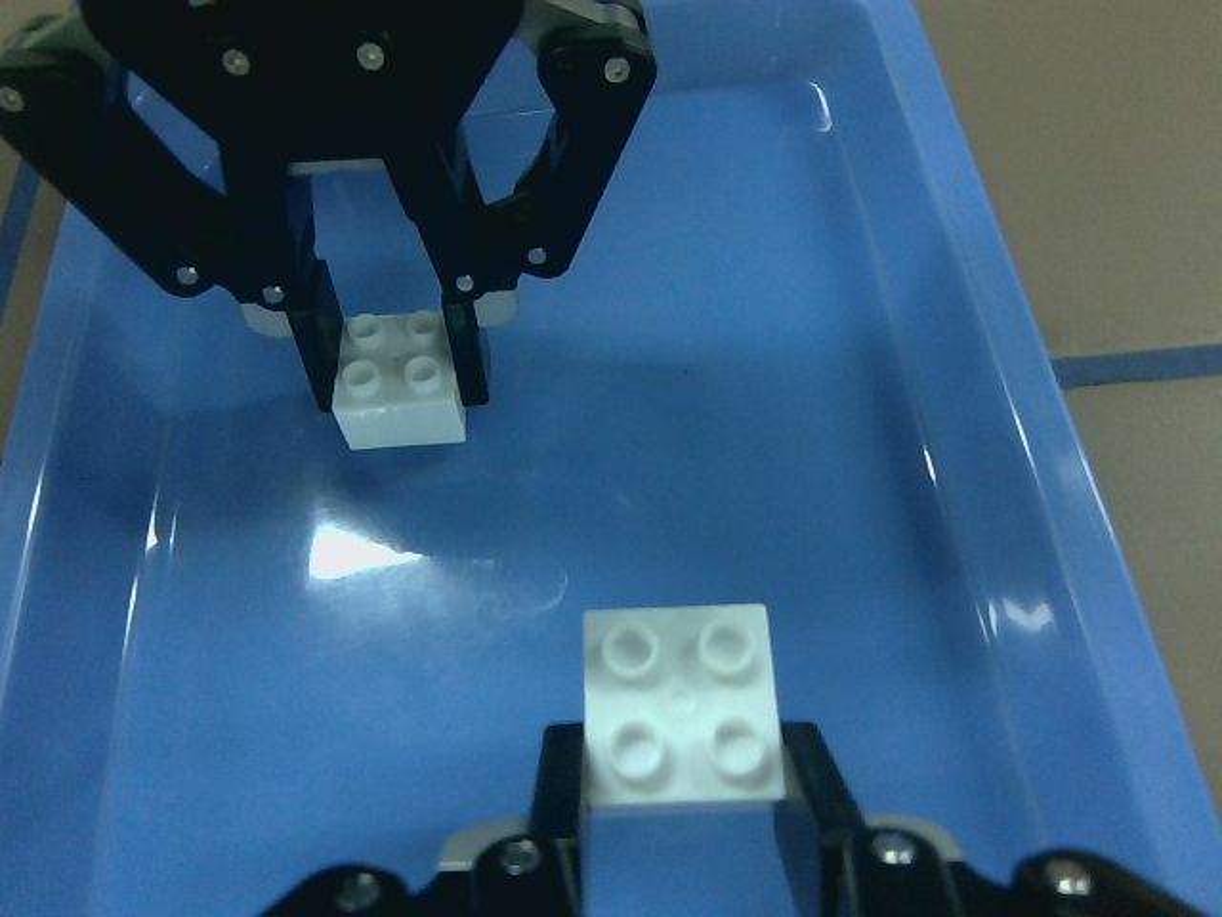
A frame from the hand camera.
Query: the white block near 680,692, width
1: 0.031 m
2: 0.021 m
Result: 1
